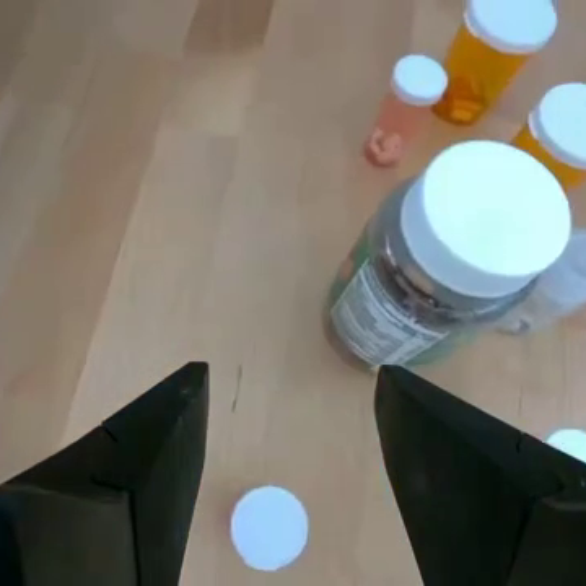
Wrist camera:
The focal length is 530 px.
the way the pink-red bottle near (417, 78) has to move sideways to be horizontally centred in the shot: left.
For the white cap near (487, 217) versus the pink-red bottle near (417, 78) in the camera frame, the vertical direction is down.
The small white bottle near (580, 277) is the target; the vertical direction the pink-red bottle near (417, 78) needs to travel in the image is down.
